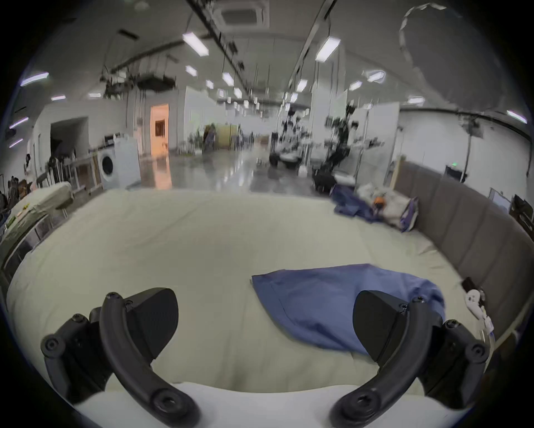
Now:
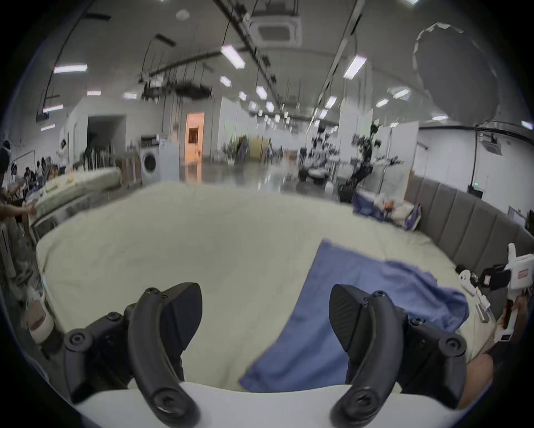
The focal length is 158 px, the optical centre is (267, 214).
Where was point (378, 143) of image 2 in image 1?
[355, 124]
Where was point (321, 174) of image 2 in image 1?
[294, 158]
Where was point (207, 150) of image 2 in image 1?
[173, 142]
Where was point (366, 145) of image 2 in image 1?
[342, 127]
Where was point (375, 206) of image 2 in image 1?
[362, 201]
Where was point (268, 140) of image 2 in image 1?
[237, 126]
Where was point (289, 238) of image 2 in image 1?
[240, 290]
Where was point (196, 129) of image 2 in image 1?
[162, 121]
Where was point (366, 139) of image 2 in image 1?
[341, 121]
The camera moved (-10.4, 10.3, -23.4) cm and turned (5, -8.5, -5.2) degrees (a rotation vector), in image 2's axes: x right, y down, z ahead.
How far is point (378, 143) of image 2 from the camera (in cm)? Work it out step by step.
Match in image 1: (355, 124)
Lens distortion: too large to triangulate
Depth ≈ 190.2 cm
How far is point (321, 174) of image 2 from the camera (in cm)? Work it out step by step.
Match in image 1: (294, 158)
Lens distortion: small
With the camera's turn undone = (294, 158) rotated by (-5, 8.5, 5.2) degrees = (322, 175)
Parallax in x = 322 - 321 = 1 px, too small to triangulate
Depth ≈ 391.4 cm
